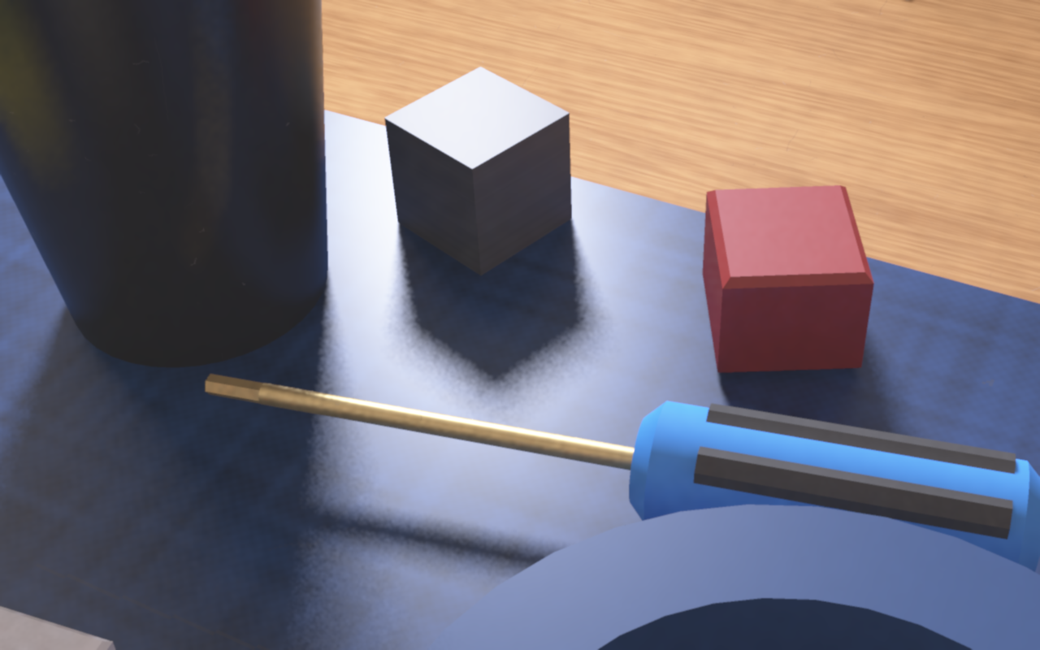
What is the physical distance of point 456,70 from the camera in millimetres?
1562

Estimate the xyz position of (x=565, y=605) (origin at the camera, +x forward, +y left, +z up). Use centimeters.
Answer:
(18.7, -0.6, -3.7)

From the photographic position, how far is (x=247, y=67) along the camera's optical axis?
0.223 meters

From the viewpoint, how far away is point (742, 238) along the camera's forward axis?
0.809ft

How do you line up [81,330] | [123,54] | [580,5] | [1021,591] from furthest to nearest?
[580,5] > [81,330] > [123,54] > [1021,591]

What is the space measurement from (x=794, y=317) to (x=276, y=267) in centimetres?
9.1

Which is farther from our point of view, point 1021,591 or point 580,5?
point 580,5

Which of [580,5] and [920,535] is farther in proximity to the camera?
[580,5]

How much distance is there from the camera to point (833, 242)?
0.803 ft

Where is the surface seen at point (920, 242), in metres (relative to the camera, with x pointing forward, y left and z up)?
(1.301, -0.363, 0.075)

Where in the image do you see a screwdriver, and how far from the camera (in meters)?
[752,464], 0.209 meters

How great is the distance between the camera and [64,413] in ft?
0.830

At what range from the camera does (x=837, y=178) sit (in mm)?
1381

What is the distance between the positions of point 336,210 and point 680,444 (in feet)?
0.361

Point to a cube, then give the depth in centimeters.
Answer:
[480, 168], 26.2 centimeters

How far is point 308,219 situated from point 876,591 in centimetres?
12.2

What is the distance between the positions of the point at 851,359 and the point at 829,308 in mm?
13

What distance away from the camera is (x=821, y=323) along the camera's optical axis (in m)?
0.244

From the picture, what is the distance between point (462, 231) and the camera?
27.4 centimetres
